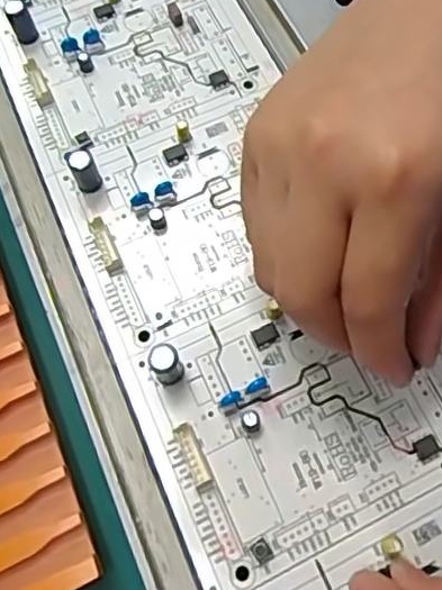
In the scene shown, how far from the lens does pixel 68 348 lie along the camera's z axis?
0.252 meters

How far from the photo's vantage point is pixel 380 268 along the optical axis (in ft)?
0.602

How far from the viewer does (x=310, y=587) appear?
24.0 centimetres

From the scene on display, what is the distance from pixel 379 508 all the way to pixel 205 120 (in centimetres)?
16.3

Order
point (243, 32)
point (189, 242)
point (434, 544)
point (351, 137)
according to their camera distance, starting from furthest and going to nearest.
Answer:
point (243, 32) > point (189, 242) > point (434, 544) > point (351, 137)

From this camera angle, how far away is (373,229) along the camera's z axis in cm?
18.1

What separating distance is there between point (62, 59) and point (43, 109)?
0.028m

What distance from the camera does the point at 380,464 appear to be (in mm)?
249

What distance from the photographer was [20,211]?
0.896 ft

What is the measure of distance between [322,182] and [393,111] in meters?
0.026

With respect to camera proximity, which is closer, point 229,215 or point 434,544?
point 434,544

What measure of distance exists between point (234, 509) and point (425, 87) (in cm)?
15.1

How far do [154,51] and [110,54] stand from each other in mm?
20

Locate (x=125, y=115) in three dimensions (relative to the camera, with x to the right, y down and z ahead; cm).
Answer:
(-4.2, -7.8, 29.6)

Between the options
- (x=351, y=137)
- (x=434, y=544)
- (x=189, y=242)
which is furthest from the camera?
(x=189, y=242)

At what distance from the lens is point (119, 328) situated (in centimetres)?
26.8

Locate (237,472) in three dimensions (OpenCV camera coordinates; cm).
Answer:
(0.6, 5.8, 25.0)

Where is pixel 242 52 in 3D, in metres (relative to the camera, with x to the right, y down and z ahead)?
(0.010, -0.110, 0.304)

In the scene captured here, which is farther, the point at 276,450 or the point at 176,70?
the point at 176,70

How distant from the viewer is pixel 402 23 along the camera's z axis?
19.3 cm

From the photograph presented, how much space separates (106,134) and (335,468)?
0.524 feet

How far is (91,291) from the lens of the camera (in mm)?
274

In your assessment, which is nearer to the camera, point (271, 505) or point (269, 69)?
point (271, 505)
